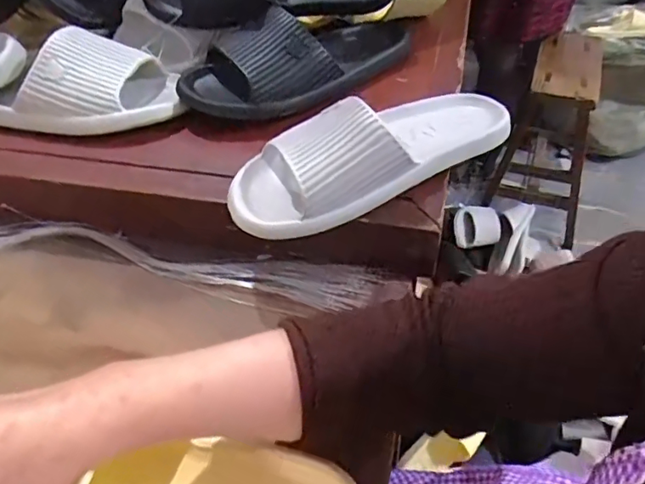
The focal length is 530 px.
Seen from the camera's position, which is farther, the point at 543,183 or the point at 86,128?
the point at 543,183

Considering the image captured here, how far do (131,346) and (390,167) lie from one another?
26.0cm

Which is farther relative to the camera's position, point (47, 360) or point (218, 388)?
point (47, 360)

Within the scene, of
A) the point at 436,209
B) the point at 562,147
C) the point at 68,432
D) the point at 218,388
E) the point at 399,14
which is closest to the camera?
the point at 68,432

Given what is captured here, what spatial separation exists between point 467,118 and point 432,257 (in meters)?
0.150

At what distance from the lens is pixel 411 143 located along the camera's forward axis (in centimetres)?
48.1

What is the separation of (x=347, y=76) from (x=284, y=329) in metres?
0.323

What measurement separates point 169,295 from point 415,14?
1.610 ft

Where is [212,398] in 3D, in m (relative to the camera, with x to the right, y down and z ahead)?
(-0.060, 0.086, 0.297)

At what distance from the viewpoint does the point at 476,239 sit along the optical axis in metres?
1.411

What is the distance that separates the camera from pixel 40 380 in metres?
0.433

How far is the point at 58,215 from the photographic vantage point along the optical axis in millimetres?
530

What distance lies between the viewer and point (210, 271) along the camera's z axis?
487 millimetres

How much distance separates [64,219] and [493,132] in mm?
421

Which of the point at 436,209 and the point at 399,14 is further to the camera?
the point at 399,14

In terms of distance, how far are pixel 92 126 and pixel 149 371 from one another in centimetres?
32.6

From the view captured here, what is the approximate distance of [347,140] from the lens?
0.414 metres

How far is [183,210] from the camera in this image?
49.0 centimetres

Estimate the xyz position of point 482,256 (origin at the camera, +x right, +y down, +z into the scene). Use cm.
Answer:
(43.8, 3.8, 142.3)

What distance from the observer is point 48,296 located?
48.4 centimetres

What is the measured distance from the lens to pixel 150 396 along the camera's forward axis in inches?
11.16

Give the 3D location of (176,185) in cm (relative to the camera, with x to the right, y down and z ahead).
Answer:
(-13.1, -5.1, 48.1)

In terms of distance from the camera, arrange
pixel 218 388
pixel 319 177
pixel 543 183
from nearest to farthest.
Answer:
pixel 218 388
pixel 319 177
pixel 543 183
